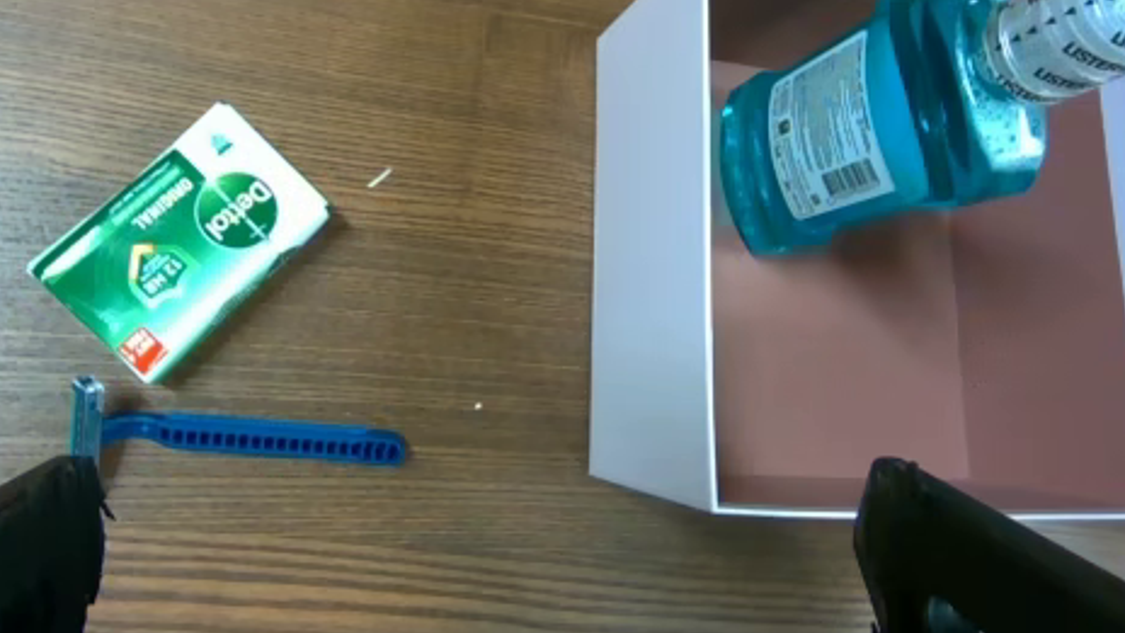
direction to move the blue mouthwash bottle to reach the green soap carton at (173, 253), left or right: left
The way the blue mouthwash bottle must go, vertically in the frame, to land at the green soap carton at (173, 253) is down.
